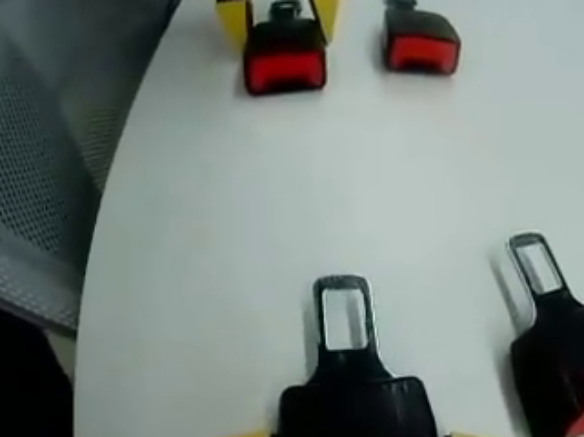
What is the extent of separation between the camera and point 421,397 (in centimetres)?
11.4

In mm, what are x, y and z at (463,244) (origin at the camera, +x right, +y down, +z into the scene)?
(81, 11, 171)

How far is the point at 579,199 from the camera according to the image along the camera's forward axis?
0.187 metres

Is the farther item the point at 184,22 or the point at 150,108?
the point at 184,22

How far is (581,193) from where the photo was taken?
190 mm

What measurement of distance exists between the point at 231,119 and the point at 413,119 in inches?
4.50

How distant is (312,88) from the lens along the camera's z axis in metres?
0.244

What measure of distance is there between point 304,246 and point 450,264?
0.221ft

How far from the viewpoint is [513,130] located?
0.743 ft

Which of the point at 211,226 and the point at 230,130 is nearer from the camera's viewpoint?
the point at 211,226

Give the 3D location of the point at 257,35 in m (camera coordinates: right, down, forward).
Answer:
(-0.026, -0.122, 0.237)

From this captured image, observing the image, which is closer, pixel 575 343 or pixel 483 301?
pixel 575 343

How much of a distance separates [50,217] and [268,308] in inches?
5.85

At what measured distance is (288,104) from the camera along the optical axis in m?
0.245

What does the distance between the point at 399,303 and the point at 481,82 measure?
0.207 m

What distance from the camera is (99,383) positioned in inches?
5.50

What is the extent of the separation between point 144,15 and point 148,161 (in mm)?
227

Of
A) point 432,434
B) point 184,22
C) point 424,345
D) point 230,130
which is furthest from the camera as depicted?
point 184,22

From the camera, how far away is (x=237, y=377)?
13.9 centimetres

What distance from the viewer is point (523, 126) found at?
230mm

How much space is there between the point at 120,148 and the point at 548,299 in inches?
9.90

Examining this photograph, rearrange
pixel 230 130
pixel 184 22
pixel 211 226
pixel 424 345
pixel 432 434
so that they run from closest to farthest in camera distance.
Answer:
pixel 432 434, pixel 424 345, pixel 211 226, pixel 230 130, pixel 184 22

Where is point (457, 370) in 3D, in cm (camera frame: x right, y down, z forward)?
(6.5, 5.9, 13.3)
